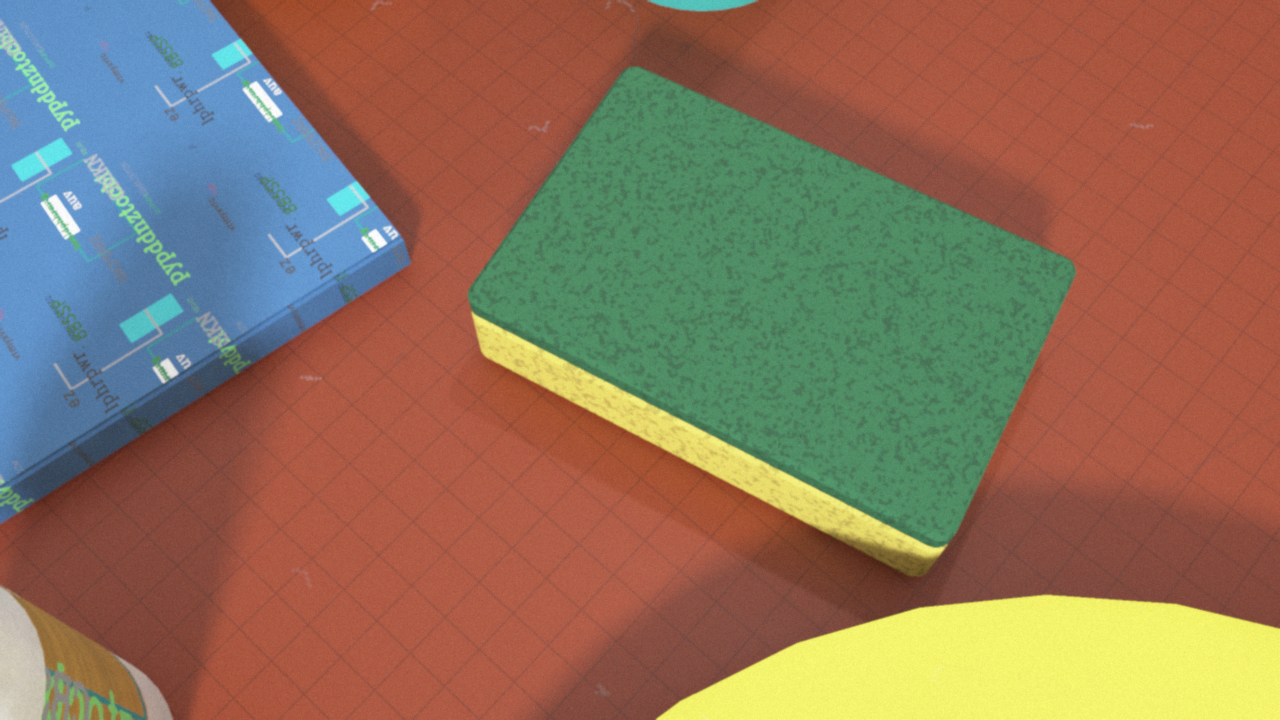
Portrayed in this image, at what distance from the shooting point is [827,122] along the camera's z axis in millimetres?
296

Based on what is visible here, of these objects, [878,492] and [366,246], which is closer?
[878,492]

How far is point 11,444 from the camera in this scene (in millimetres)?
247

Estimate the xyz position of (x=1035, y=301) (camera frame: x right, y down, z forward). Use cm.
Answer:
(7.8, -1.1, 24.6)

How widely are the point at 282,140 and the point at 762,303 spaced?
0.116 metres

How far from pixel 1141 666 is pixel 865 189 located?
105 millimetres

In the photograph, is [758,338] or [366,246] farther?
[366,246]

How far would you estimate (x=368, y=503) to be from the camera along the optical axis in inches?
9.99

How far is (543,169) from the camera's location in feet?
0.950

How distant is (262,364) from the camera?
0.267 meters

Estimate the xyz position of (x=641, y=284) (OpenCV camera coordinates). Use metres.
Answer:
(0.000, -0.015, 0.247)

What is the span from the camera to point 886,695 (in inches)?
8.55

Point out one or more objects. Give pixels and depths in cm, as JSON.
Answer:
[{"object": "sponge", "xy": [773, 315], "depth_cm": 24.4}]

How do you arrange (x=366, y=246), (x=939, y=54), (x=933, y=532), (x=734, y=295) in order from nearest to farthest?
(x=933, y=532) → (x=734, y=295) → (x=366, y=246) → (x=939, y=54)

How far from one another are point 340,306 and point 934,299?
0.414 feet

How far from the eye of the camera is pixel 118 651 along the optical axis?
24.0cm

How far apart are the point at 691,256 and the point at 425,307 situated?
0.063m

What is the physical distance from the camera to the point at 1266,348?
0.270 meters
